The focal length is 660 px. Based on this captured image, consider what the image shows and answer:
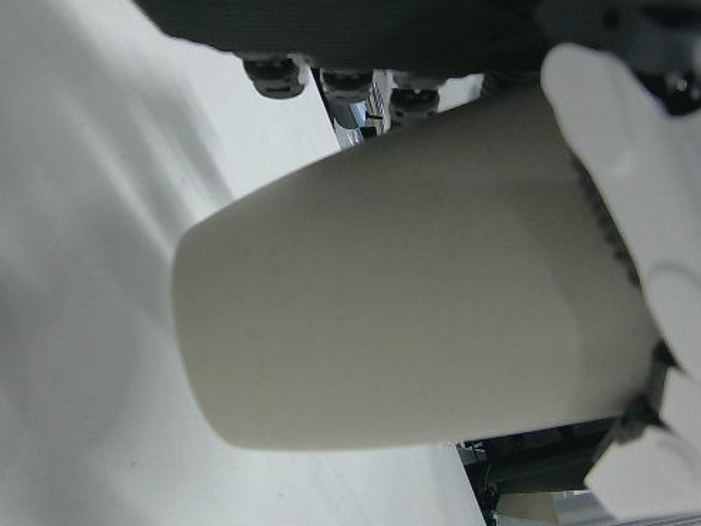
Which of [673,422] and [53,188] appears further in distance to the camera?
[53,188]

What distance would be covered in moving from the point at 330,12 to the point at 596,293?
0.197ft

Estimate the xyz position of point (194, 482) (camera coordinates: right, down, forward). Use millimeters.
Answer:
(-48, 67, 205)

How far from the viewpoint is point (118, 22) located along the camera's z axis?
231 millimetres

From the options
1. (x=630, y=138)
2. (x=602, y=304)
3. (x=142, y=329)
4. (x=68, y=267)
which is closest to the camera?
(x=630, y=138)

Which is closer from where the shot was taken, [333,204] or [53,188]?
[333,204]

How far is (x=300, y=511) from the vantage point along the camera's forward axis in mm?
289

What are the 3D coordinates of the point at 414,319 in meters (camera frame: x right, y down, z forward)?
(0.011, 0.010, 0.115)

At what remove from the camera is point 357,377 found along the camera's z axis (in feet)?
0.401

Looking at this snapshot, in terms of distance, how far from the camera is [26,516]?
0.444ft

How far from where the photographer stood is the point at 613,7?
0.072 metres

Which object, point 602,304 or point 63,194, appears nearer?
point 602,304

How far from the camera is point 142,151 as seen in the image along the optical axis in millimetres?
226

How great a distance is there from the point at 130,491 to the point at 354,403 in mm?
81

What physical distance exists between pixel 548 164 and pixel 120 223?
13.7 centimetres

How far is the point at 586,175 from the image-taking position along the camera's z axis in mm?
102

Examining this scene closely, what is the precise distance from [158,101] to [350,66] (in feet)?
0.546

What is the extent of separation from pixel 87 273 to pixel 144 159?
0.204ft

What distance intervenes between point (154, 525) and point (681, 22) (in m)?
0.171

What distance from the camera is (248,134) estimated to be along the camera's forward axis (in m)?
0.351

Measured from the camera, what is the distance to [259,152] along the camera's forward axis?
1.193 ft

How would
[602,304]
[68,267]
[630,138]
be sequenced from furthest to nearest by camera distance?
[68,267]
[602,304]
[630,138]

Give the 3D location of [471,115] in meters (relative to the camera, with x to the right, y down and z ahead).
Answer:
(0.022, -0.027, 0.121)
